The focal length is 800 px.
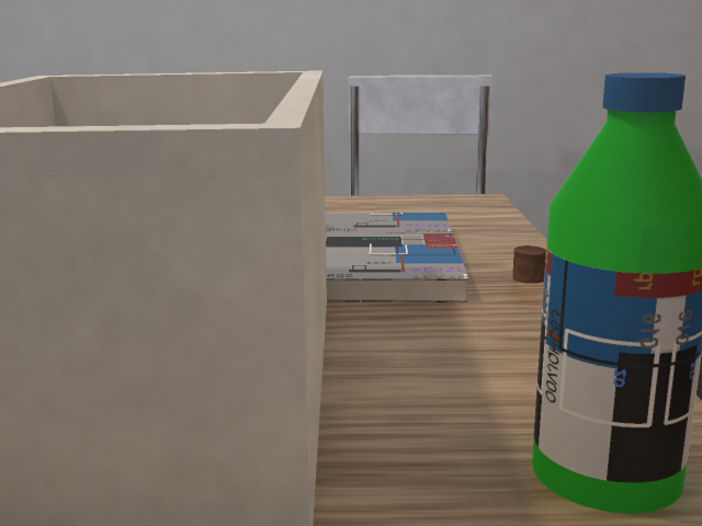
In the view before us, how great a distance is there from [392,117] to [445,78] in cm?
19.3

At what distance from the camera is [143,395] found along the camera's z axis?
29.5 centimetres

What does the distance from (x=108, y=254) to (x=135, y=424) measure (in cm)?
6.7

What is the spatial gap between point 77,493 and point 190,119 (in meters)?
0.307

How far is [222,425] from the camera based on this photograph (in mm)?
299

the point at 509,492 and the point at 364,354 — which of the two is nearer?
the point at 509,492

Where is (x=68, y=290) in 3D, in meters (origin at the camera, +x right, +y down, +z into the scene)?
(-0.101, 0.010, 0.283)

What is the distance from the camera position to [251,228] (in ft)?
0.908

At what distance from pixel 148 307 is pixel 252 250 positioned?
0.144ft

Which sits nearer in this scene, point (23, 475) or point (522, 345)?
point (23, 475)

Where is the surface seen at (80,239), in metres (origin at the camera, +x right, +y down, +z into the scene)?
(-0.095, -0.008, 0.277)

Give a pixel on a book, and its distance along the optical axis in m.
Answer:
[393, 259], 0.645 m

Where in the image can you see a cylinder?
[529, 264]

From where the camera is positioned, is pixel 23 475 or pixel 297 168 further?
pixel 23 475

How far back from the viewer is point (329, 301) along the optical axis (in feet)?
1.980

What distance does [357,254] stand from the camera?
2.158 feet

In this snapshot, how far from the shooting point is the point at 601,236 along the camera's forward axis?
1.044 feet

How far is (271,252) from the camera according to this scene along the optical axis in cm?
27.9

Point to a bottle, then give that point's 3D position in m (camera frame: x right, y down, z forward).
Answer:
(624, 307), at (0.108, 0.018, 0.321)

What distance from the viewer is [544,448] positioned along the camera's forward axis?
1.194ft
